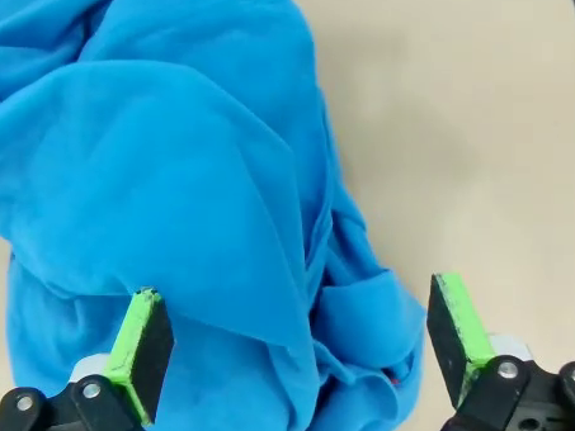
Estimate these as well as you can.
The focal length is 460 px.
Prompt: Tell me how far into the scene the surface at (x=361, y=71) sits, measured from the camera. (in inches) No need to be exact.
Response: 11 inches

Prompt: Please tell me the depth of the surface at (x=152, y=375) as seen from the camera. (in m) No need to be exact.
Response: 0.12 metres

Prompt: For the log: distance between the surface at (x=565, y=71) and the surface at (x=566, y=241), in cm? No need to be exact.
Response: 13 centimetres

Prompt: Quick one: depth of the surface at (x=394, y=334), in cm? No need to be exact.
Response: 23 centimetres

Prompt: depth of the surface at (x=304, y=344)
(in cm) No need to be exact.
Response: 17 centimetres

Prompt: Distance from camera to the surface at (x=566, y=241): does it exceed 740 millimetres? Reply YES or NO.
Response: NO

